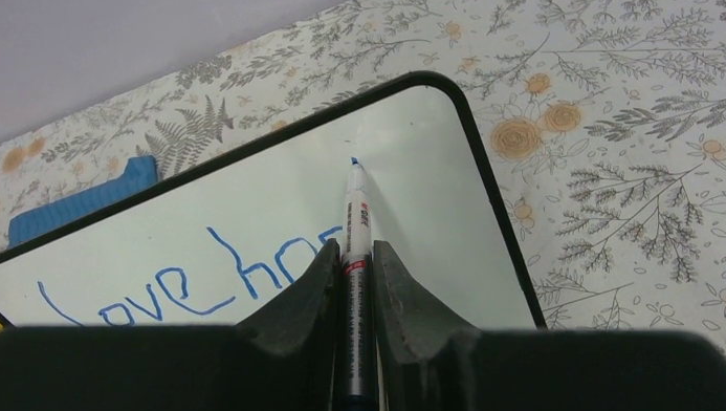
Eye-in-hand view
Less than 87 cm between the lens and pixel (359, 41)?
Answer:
Yes.
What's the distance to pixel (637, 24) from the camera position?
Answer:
About 38.0 cm.
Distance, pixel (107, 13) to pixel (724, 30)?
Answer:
About 58.6 cm.
